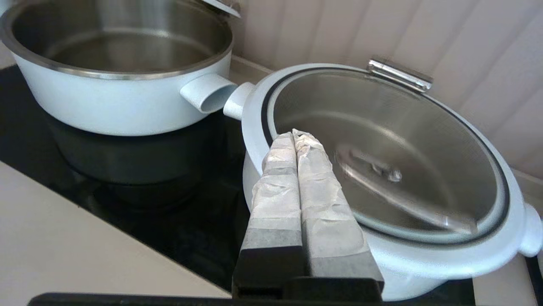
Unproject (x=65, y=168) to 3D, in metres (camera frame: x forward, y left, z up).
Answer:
(0.370, 0.283, -0.020)

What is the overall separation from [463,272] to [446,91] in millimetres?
370

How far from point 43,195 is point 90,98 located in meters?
0.14

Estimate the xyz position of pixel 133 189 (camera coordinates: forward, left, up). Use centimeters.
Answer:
(36.7, 18.7, -4.8)

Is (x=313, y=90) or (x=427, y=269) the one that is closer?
(x=427, y=269)

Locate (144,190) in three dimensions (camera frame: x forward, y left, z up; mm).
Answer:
(368, 174, -49)

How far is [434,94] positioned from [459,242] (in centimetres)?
33.9

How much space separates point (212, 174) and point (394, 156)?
27.5cm

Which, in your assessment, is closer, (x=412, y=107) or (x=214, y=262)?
(x=214, y=262)

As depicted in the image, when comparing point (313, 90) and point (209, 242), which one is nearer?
point (209, 242)

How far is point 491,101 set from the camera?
0.46 meters

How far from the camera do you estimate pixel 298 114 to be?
0.40 metres

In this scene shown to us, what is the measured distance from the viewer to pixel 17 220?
31.5 cm

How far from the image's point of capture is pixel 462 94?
0.47m

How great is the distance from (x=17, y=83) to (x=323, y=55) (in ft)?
1.78

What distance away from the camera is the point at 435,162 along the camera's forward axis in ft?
1.25

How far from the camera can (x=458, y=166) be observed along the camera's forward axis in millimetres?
354

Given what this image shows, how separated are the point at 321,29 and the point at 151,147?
369 millimetres

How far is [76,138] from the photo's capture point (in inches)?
16.06

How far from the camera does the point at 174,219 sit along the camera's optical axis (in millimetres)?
346

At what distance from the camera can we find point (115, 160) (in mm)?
396

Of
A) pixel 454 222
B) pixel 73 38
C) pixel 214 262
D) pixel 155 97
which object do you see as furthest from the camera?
pixel 73 38

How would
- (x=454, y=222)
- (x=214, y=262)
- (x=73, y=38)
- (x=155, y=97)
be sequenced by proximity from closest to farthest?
1. (x=454, y=222)
2. (x=214, y=262)
3. (x=155, y=97)
4. (x=73, y=38)
